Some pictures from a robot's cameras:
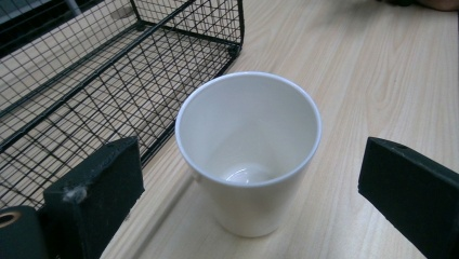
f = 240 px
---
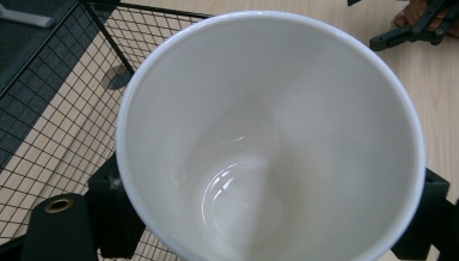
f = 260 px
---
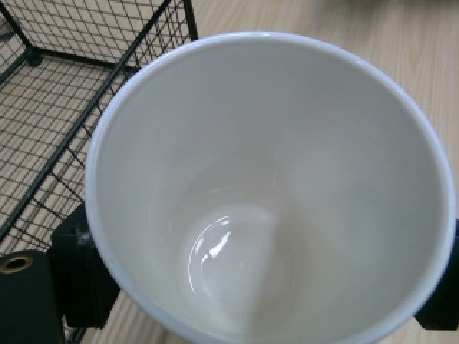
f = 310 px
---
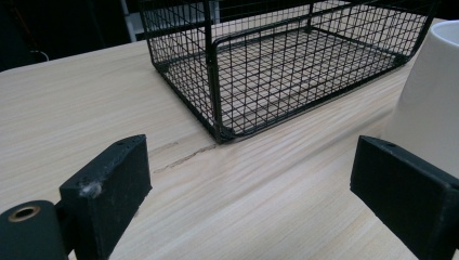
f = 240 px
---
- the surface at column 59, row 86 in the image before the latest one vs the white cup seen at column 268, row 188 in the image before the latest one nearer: The white cup seen at column 268, row 188 in the image before the latest one.
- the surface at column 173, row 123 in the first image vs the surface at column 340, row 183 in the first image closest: The surface at column 340, row 183 in the first image.
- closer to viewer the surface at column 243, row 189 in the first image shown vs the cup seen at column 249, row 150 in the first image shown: The surface at column 243, row 189 in the first image shown.
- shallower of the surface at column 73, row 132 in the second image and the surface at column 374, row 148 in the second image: The surface at column 374, row 148 in the second image.
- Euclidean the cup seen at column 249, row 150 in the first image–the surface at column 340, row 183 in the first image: 8.2 centimetres.
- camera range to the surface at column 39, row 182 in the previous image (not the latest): 12.9 centimetres.
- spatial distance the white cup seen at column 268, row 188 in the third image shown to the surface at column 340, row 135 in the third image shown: 4.0 centimetres.
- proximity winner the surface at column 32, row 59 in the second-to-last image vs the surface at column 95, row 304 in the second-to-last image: The surface at column 95, row 304 in the second-to-last image.
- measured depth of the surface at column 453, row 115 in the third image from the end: 32.2 centimetres.
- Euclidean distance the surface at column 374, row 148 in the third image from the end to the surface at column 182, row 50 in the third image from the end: 5.4 centimetres.
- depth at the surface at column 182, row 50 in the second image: 6.7 centimetres.
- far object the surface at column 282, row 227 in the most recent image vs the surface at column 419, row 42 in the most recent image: The surface at column 419, row 42 in the most recent image.
